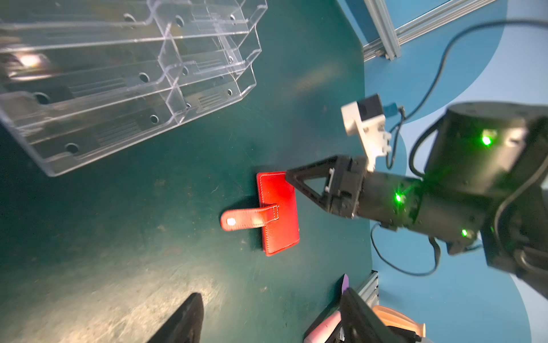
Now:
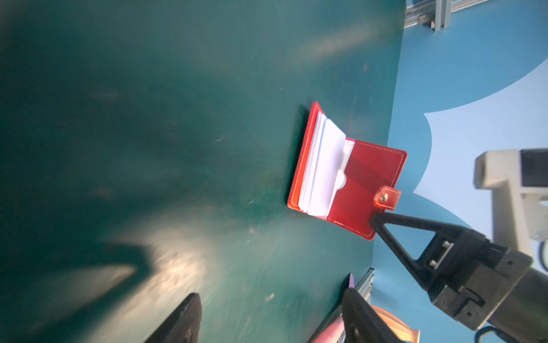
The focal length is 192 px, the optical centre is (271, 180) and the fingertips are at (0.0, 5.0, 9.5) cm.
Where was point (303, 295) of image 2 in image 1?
[295, 291]
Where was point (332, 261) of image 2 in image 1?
[325, 264]
